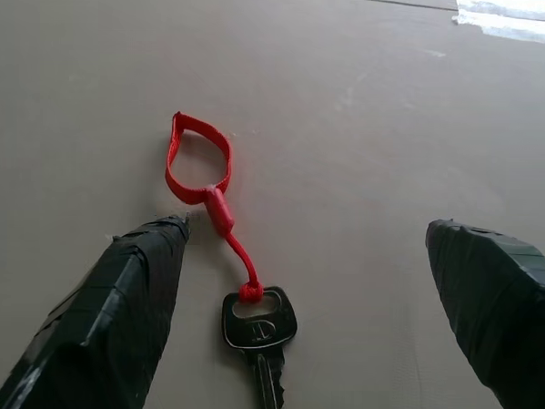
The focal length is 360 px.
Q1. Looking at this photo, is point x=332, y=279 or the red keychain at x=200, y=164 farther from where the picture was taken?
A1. The red keychain at x=200, y=164.

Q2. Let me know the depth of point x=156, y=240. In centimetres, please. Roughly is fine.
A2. 8 cm.

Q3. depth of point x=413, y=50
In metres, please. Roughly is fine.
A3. 0.22 m.

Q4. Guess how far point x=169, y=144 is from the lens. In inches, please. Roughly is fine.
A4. 6 in.

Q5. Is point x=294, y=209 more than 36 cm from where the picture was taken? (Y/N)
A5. N.

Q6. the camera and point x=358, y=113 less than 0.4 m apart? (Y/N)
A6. Y.

